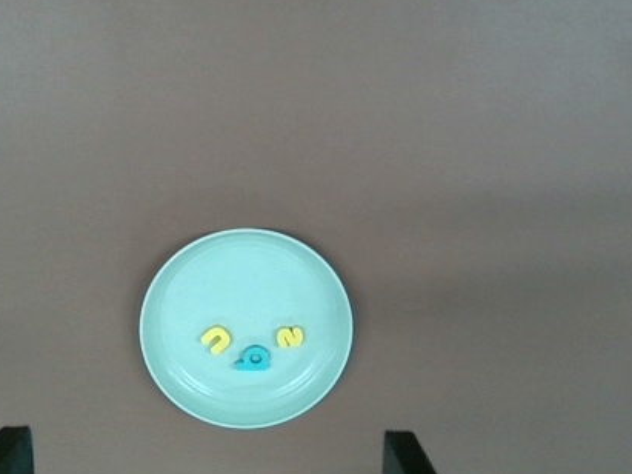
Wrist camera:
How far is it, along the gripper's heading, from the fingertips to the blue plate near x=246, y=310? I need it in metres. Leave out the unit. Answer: 0.404
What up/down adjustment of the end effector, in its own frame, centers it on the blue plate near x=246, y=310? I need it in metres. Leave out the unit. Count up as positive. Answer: -0.067
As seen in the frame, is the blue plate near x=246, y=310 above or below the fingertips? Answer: above
